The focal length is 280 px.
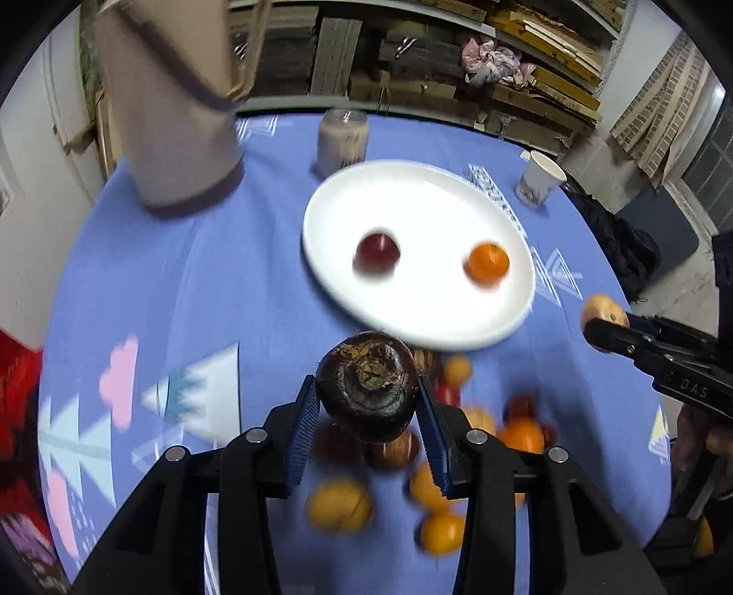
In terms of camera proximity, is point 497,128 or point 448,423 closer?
point 448,423

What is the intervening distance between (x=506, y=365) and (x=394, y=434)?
0.189 metres

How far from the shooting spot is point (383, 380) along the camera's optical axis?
4.38 inches

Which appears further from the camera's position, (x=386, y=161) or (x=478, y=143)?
(x=478, y=143)

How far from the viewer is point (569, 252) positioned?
36.7 cm

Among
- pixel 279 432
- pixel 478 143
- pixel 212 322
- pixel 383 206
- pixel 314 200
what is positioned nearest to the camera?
pixel 279 432

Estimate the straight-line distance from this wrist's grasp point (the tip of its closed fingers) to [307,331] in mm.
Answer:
122

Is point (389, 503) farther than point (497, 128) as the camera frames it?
No

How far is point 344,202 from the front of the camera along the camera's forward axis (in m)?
0.303

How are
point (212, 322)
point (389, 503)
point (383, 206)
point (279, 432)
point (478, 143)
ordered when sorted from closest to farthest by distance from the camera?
point (279, 432) → point (389, 503) → point (212, 322) → point (383, 206) → point (478, 143)

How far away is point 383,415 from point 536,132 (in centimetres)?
158.4

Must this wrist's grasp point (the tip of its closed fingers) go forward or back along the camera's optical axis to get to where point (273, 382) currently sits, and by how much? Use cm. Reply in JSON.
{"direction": "forward", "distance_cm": 8.3}

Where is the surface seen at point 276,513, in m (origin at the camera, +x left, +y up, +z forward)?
(0.069, -0.152, 0.164)

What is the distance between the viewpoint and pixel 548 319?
29.2cm

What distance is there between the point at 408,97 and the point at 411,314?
119.9 cm

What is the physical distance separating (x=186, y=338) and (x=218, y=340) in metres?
0.033

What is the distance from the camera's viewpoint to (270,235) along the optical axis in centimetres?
28.1

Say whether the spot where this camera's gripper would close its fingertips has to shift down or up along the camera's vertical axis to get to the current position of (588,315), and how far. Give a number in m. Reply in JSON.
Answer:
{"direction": "up", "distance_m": 0.032}

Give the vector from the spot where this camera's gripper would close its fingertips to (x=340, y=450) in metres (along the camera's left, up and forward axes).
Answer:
(0.021, -0.071, 0.066)

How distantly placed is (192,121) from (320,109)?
1.093m

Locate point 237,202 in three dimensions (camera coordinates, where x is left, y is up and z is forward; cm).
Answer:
(16.1, 13.5, 30.4)

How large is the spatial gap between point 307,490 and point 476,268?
259 mm

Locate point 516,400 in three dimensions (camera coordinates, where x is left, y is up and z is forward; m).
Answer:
(-0.134, -0.080, 0.221)

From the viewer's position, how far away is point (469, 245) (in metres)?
0.316

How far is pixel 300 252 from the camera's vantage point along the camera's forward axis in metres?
0.274

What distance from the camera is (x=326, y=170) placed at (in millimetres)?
326

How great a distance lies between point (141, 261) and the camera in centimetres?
24.2
